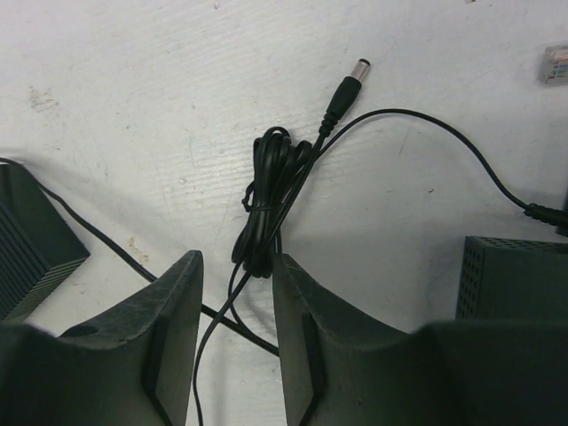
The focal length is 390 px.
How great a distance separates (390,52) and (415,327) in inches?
4.58

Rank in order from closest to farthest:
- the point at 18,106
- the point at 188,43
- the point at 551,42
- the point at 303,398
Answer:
1. the point at 303,398
2. the point at 551,42
3. the point at 188,43
4. the point at 18,106

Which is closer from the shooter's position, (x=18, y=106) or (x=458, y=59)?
(x=458, y=59)

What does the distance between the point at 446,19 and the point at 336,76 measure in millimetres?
46

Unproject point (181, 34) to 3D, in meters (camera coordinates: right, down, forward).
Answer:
(-0.048, -0.084, 0.177)

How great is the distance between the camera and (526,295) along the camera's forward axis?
139mm

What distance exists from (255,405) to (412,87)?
6.44 inches

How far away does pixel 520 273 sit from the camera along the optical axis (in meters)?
0.139

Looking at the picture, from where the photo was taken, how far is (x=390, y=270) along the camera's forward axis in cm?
17.2

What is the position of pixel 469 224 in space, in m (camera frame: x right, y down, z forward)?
(0.075, 0.004, 0.164)

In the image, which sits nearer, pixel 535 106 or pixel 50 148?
pixel 535 106

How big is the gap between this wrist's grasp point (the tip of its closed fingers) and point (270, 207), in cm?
3.0

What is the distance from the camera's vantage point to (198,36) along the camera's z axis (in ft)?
0.575

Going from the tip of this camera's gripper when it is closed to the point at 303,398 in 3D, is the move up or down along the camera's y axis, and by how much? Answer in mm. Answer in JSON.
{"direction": "down", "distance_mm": 19}

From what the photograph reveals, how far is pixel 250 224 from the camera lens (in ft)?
0.557

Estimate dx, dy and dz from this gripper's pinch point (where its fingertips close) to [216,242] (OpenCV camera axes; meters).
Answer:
(-0.014, -0.004, 0.037)

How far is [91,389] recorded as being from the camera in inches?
1.81

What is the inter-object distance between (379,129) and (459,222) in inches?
1.97

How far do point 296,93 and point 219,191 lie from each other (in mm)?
57

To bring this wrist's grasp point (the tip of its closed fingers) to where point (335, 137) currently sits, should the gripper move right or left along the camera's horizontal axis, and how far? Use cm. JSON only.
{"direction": "right", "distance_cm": 4.0}

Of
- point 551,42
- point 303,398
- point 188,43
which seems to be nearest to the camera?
point 303,398

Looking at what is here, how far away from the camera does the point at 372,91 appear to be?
16.5 cm

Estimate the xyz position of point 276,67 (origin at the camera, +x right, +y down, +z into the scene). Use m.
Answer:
(-0.004, -0.064, 0.171)

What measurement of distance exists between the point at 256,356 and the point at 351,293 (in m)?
0.056

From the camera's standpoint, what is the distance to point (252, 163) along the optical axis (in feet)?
0.582

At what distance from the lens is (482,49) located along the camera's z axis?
0.156m

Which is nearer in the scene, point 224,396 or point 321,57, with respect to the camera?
point 321,57
